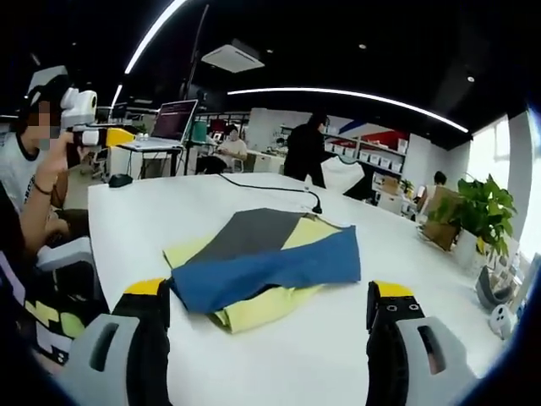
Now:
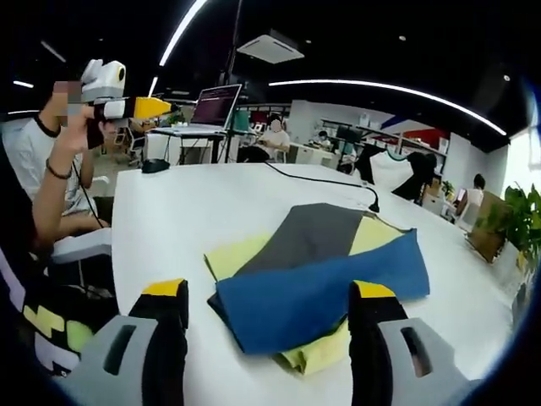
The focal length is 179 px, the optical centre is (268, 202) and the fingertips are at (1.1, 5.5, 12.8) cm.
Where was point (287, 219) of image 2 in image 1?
[230, 222]
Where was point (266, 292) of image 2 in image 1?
[207, 274]
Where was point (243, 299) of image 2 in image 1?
[191, 281]
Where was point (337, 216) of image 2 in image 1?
[276, 219]
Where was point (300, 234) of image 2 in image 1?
[240, 234]
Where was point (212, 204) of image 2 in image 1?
[169, 213]
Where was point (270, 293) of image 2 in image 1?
[210, 275]
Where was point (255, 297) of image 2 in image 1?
[199, 278]
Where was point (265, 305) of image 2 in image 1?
[205, 283]
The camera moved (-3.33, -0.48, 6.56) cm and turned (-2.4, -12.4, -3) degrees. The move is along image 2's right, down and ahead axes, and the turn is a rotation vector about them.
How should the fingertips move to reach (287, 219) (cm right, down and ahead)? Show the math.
Match in image 1: (230, 222)
Lens distortion: too large to triangulate
Depth ~ 30.9 cm
Right of the camera = (x - centre x) * depth / focal length = (287 - 268) * 30.9 / 179 = 3.3 cm
Down from the camera = (y - centre y) * depth / focal length = (219 - 202) * 30.9 / 179 = 2.9 cm
From the fingertips = (right, down, depth) - fingertips = (3.3, 2.9, 30.9) - (1.1, 5.5, 12.8) = (2.2, -2.6, 18.1) cm
Would closing now pinch that exact spot? no
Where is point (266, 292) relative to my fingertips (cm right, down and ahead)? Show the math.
Match in image 1: (207, 274)
Lens distortion: small
Without the rotation = (207, 274) rotated by (2.4, 12.4, 3) degrees = (245, 260)
Parallax in y = 260 - 292 = -32 px
Pixels from centre = 260 - 202 = 58 px
Depth = (focal length * move down - pixels from centre * move ahead) / parallax = (179 * (-0.48) - 58 * 6.56) / (-32) = (-85.92 - 380.48) / (-32) = -466.4 / (-32) = 14.6 cm
Right of the camera ~ -0.1 cm
Down from the camera ~ 8.1 cm
From the fingertips = (right, down, depth) - fingertips = (-0.1, 8.1, 14.6) - (1.1, 5.5, 12.8) = (-1.2, 2.6, 1.8) cm
Would closing now pinch that exact spot? no
